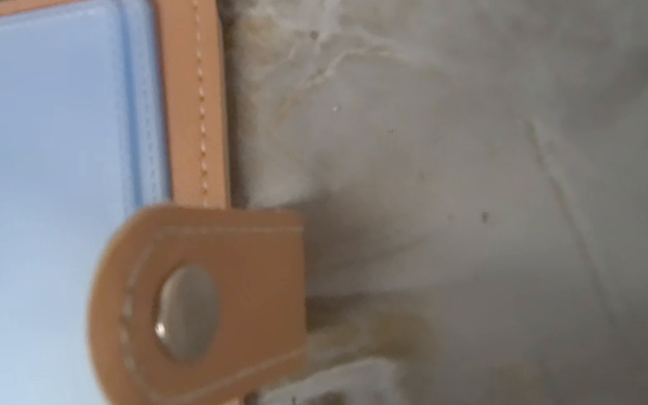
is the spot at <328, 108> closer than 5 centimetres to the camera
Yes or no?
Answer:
no
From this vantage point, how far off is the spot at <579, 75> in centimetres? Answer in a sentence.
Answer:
The estimated depth of the spot at <579, 75> from the camera is 9.3 centimetres.
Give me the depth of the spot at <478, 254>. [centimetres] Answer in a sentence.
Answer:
The picture puts the spot at <478, 254> at a depth of 9.3 centimetres.
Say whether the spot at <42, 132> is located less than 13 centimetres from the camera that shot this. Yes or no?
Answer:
yes
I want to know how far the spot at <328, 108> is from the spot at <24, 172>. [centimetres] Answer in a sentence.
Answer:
The segment joining the spot at <328, 108> and the spot at <24, 172> has a length of 5.6 centimetres.
